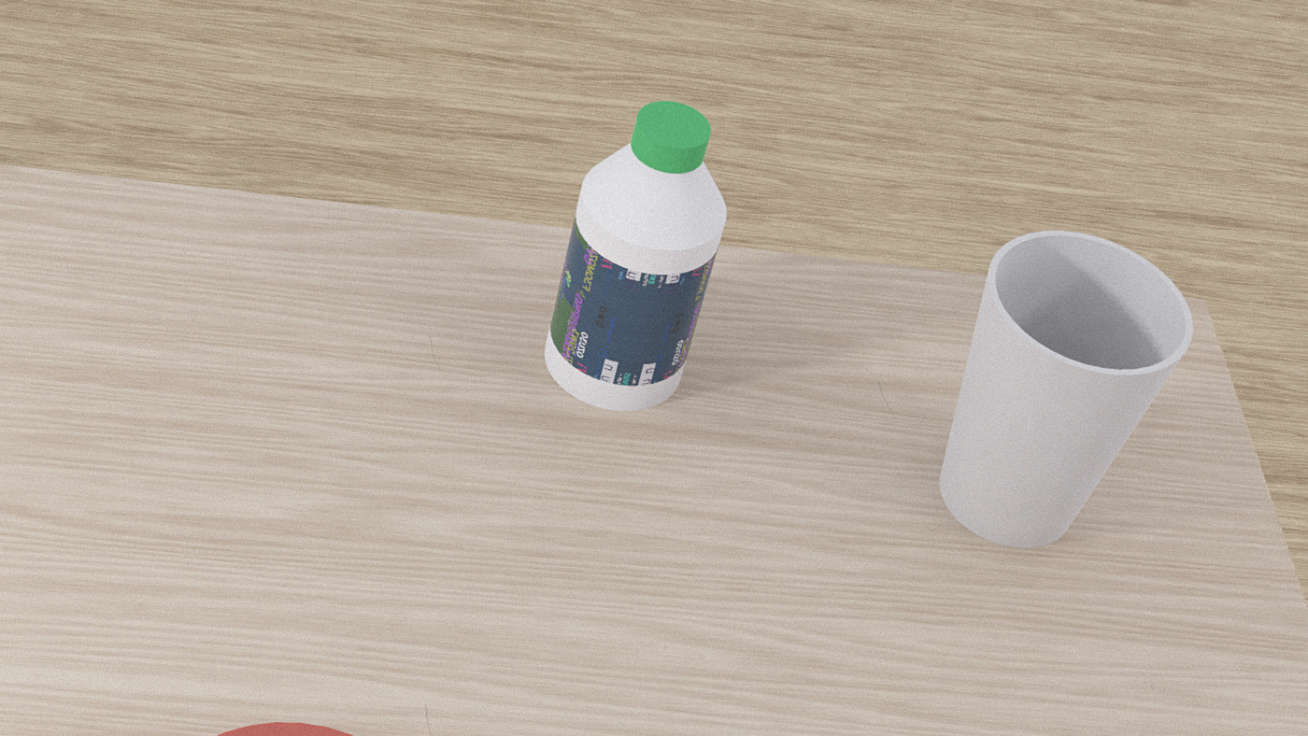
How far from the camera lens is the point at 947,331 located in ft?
3.587

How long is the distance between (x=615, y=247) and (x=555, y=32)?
1.880 metres

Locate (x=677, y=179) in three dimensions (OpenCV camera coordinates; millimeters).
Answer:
(9, -75, 948)

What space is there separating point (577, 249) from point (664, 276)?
0.039 meters

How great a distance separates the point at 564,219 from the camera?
8.388ft

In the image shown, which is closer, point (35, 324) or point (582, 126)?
point (35, 324)

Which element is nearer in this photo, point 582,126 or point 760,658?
point 760,658

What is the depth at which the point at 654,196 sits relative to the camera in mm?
948

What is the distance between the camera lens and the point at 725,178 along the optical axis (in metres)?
2.663

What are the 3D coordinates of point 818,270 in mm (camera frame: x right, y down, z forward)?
(76, -45, 1107)

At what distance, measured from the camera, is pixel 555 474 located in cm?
97.9

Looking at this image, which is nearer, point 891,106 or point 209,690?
point 209,690

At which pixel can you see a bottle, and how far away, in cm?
(637, 264), 95.7 cm

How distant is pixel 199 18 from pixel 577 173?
0.468 m

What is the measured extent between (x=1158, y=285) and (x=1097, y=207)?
182.7 centimetres

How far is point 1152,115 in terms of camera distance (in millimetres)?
2921

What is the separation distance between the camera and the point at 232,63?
103.90 inches

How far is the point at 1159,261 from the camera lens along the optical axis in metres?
2.710
